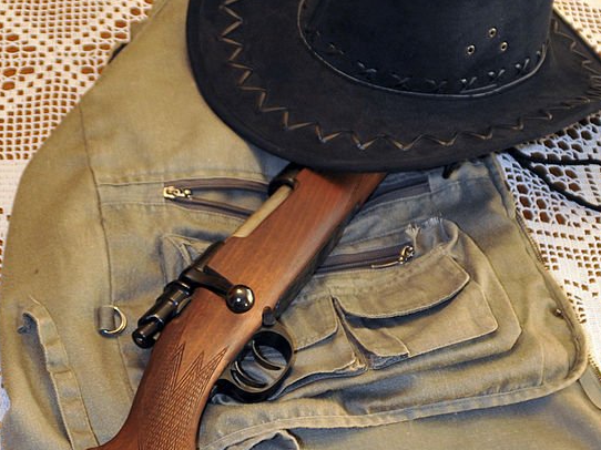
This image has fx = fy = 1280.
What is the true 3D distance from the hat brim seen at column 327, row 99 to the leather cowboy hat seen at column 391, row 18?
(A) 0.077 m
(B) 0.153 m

A

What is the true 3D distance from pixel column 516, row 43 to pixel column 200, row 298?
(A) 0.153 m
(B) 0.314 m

B

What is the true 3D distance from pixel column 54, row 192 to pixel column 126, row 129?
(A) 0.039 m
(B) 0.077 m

B

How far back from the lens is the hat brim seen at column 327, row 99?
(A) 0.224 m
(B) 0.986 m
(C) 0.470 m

B

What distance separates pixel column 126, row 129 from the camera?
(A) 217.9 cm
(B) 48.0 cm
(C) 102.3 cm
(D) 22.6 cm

C

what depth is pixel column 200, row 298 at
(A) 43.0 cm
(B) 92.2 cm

B

